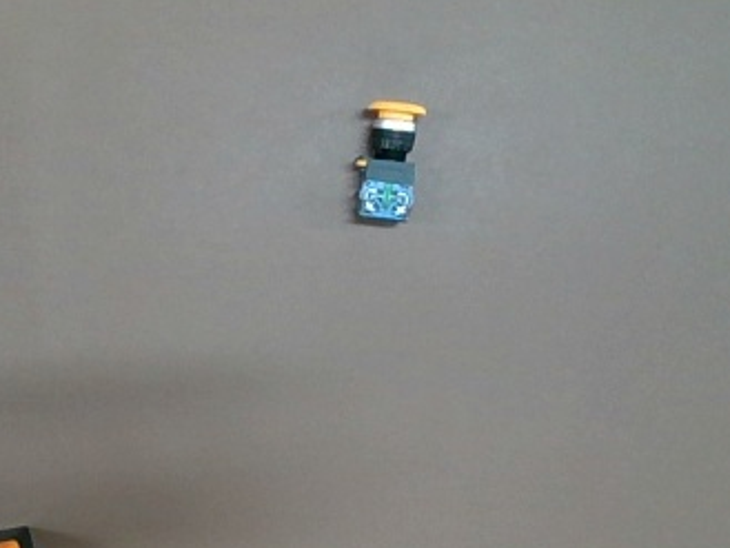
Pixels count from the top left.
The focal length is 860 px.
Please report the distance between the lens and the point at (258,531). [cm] Roughly 61.4cm.
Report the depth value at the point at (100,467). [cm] Roughly 59.8cm.
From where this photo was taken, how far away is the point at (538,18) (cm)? Roughly 62.1cm.
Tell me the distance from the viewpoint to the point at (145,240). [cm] Roughly 59.6cm.
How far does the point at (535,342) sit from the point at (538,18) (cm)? Roughly 22.0cm.
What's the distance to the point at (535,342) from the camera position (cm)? Roughly 63.2cm.
